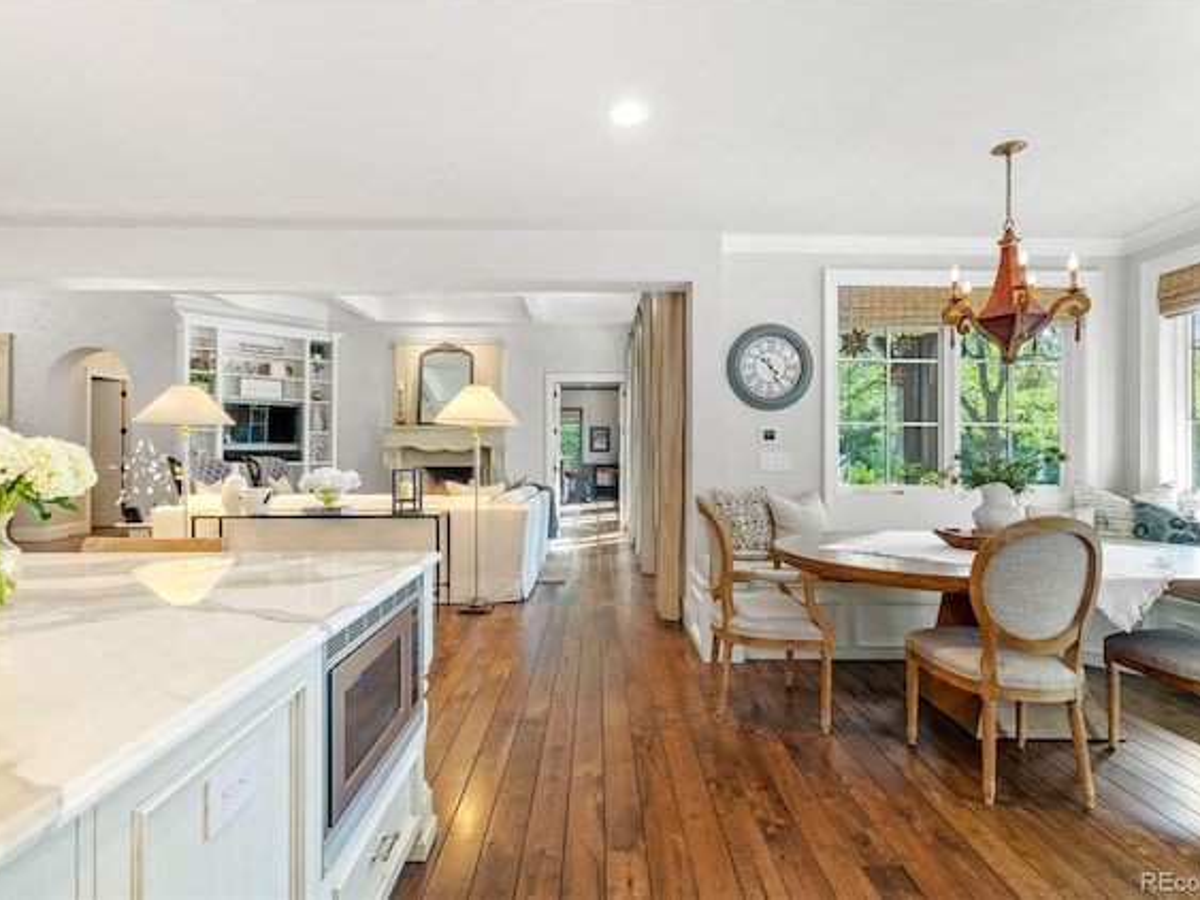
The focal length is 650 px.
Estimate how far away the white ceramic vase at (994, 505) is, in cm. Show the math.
Opposite edges: (988, 482), (988, 535)
Physical size ≈ 23.2 cm
Size in the image = 535 - 482 = 53 px
Distance from the camera = focal length · physical size / size in the image = 650 · 23.2 / 53 = 284.5 cm
